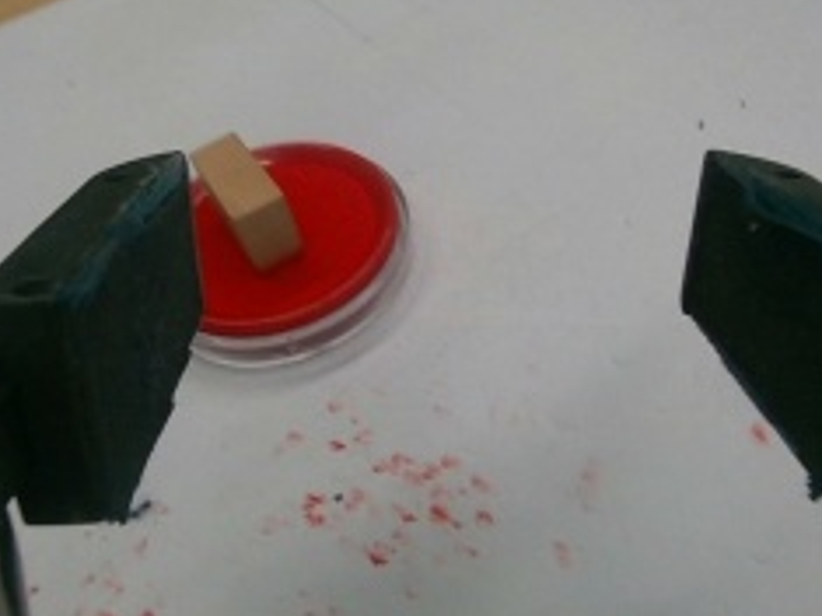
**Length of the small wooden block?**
1.6 inches

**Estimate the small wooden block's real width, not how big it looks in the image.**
0.7 inches

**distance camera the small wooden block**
7.8 inches

